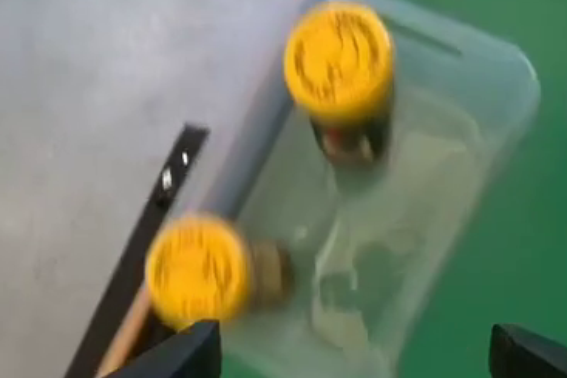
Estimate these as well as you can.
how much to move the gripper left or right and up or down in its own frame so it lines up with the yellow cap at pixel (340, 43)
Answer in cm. 0.8 centimetres to the right and 6.9 centimetres up
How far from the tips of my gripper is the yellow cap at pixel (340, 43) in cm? approx. 15.3 centimetres
